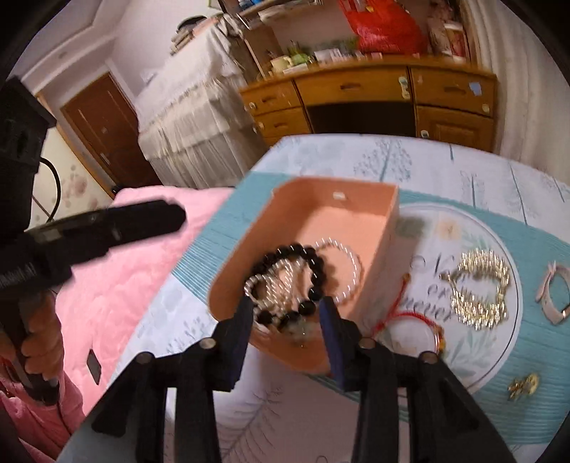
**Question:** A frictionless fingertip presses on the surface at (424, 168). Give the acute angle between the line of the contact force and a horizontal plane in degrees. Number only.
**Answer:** 90

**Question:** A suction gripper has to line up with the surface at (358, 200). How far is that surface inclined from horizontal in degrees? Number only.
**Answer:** 86

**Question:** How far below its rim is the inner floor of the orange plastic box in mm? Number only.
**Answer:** 45

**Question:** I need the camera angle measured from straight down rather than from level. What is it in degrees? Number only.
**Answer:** 46

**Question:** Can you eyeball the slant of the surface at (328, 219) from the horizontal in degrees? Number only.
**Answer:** 2

